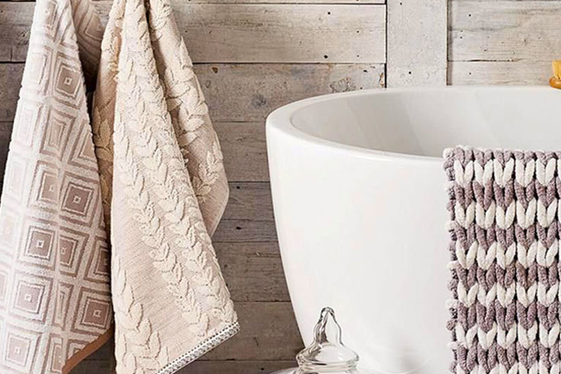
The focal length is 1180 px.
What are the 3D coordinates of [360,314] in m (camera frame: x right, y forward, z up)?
(0.10, 1.54, -0.17)

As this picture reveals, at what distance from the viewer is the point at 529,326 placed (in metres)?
1.42

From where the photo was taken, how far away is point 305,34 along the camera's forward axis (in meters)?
2.05

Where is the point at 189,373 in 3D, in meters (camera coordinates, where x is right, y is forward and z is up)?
(-0.16, 2.10, -0.33)

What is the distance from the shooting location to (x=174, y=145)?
1879 millimetres

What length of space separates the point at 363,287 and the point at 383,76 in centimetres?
63

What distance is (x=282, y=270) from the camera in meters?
2.06

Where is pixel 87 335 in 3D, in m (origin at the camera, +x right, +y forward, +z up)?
(-0.31, 1.90, -0.24)

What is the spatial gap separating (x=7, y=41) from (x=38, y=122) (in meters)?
0.25

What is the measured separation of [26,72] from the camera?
1.87 meters

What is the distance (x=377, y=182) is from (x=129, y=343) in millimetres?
597

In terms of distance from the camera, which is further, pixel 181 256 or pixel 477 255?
pixel 181 256

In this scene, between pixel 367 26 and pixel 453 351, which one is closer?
pixel 453 351

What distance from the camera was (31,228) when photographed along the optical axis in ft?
6.07

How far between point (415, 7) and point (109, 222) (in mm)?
647

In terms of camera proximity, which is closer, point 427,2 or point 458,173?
point 458,173

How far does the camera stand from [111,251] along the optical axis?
1932 mm

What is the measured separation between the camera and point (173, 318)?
1.88 m

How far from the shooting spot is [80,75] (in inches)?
74.9

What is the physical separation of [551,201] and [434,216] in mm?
141

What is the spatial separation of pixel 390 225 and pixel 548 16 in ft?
2.51
